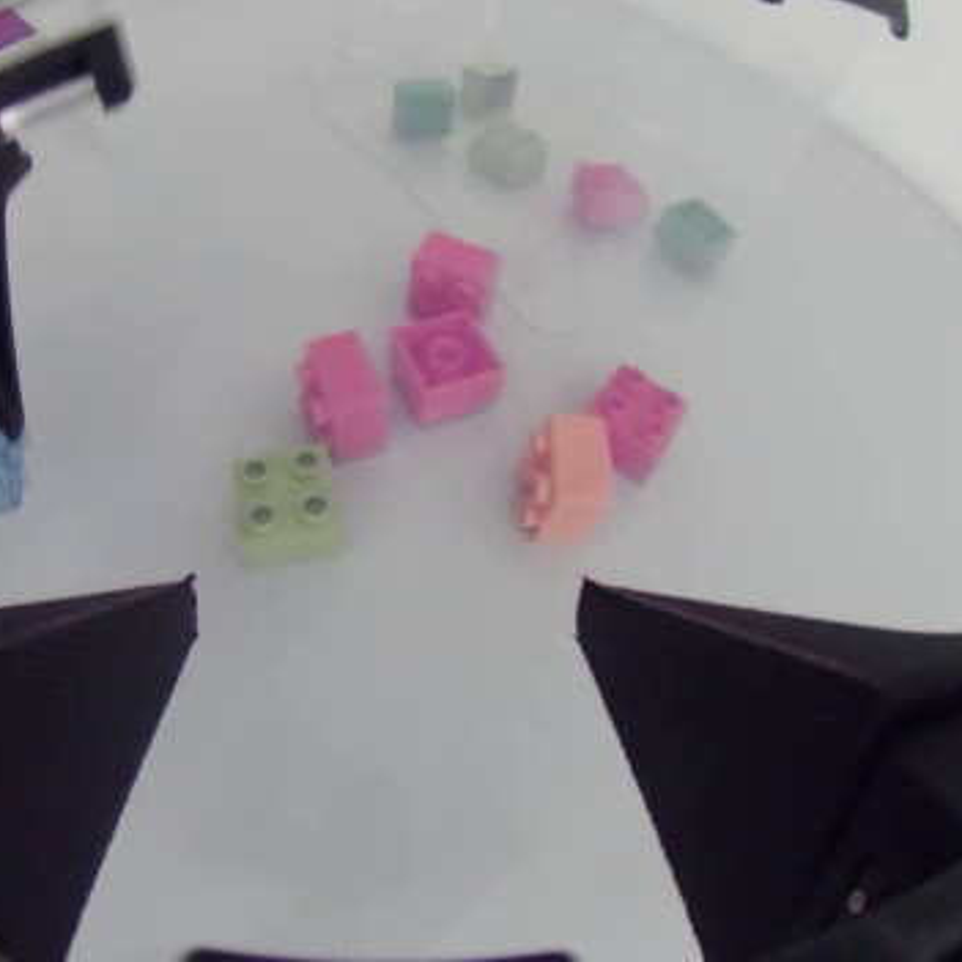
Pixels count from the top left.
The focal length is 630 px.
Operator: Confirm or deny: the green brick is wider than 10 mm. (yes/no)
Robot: Yes
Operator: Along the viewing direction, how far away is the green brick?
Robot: 186 mm
